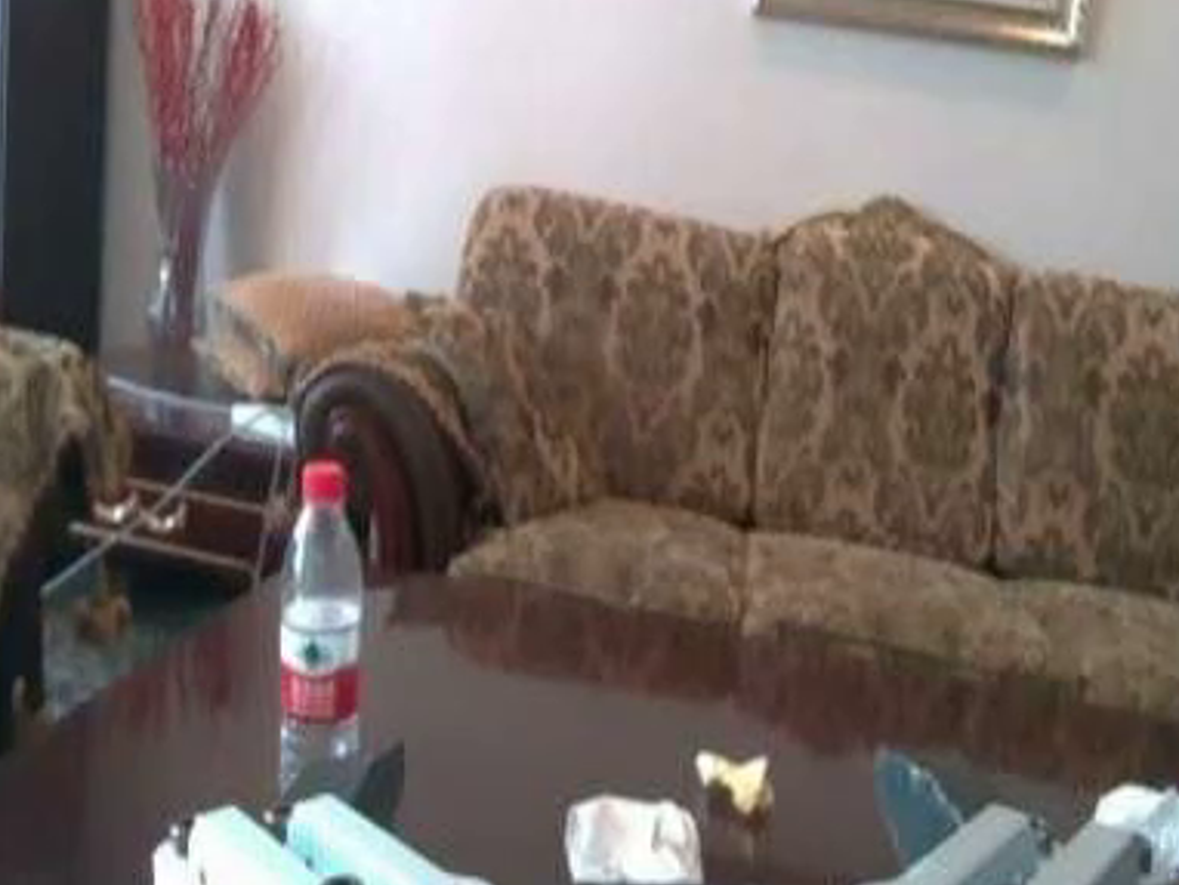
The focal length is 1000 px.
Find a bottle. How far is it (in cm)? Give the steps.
Position in the image: (325, 565)
Edge pixels: (281, 623), (359, 625)
Apparent size = sqrt((359 - 281)^2 + (625 - 623)^2) = 78 px
Physical size: about 6.0 cm
Distance = focal length * physical size / apparent size = 1000 * 6.0 / 78 = 76.9 cm
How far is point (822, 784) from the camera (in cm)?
96.7
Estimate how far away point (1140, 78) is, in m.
2.429
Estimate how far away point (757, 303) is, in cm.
233.5
